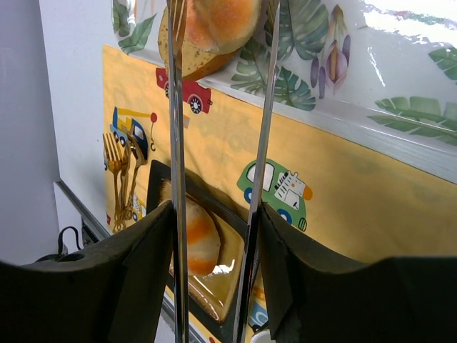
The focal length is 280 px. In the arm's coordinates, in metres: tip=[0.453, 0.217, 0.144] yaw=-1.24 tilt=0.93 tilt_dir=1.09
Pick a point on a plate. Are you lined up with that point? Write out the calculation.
Plate: pixel (367, 66)
Going straight down, the gripper lands at: (321, 168)
Offset right in the picture: about 0.029 m
Offset up in the picture: about 0.080 m
Picture right, in the arm's axes = (cos(yaw), sin(yaw)) = (cos(-1.24), sin(-1.24)) = (0.325, -0.946)
Picture up, in the arm's axes = (-sin(yaw), cos(yaw)) = (0.946, 0.325)
Move = offset right * picture right + offset up * picture up = 0.029 * (0.325, -0.946) + 0.080 * (0.946, 0.325) = (0.085, -0.001) m
Target = tip + move = (0.453, 0.217) + (0.085, -0.001) = (0.538, 0.216) m
Length of the move = sqrt(0.085^2 + (-0.001)^2) = 0.085 m
Lined up (within 0.02 m)? 0.085 >= 0.02, so no
